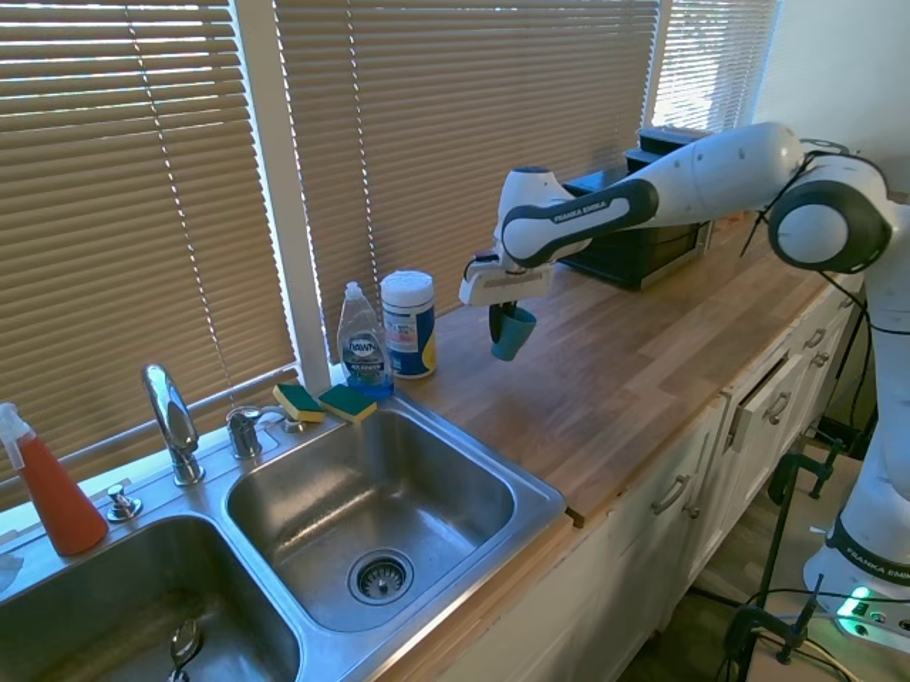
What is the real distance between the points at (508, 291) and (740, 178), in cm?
46.5
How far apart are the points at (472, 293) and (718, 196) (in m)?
0.44
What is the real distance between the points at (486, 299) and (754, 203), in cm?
47.5
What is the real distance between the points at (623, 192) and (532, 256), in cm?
16.9
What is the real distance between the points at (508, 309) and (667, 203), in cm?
41.1
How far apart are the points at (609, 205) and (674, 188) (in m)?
0.09
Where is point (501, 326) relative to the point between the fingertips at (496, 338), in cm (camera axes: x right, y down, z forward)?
0.6, -2.5, -2.8
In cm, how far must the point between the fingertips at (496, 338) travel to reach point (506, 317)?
5.6
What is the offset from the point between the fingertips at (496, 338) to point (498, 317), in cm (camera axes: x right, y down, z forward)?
0.0, -4.2, -4.4
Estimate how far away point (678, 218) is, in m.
0.80
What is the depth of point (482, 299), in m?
1.07
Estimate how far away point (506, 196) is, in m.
1.00
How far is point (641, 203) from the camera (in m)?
0.79
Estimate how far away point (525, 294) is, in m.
1.12
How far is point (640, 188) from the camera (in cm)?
78.3
